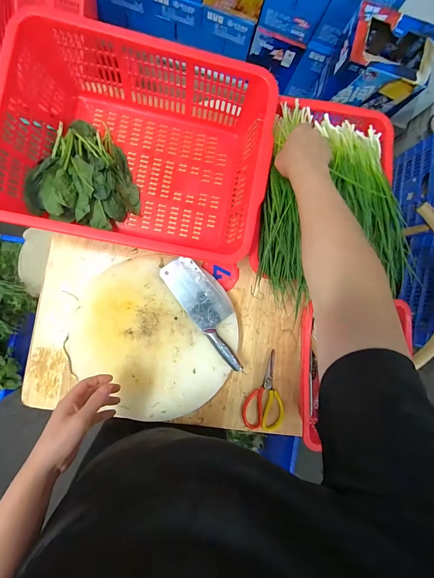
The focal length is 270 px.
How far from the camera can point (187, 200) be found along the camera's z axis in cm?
64.8

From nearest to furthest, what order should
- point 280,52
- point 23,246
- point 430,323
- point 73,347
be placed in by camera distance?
point 73,347 → point 23,246 → point 430,323 → point 280,52

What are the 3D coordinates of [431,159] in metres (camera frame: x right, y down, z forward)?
(0.917, -0.555, 1.132)

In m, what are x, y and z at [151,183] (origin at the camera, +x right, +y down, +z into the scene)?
(-0.157, -0.253, 0.636)

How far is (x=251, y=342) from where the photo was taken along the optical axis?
67.4 centimetres

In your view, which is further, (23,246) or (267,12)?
(267,12)

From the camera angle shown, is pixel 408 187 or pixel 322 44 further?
pixel 408 187

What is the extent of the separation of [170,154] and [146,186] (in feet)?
0.327

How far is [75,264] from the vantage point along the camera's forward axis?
24.63 inches

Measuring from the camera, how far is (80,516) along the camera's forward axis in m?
0.316

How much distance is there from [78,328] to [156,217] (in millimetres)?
309

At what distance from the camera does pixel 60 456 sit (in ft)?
1.266

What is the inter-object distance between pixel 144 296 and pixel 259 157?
1.230 feet

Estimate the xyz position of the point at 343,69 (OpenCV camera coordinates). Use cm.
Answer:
(44.1, -76.8, 91.8)

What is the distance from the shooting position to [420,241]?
1034mm

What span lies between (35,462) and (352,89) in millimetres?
1366

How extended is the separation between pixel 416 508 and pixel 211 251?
56.2cm

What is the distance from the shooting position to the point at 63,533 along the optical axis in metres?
0.301

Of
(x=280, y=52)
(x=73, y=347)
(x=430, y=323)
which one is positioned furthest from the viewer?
(x=280, y=52)

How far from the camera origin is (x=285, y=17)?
1006mm

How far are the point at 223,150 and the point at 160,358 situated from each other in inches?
20.64

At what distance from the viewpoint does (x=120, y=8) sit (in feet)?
3.681

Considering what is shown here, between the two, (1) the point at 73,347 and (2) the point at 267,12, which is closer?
(1) the point at 73,347
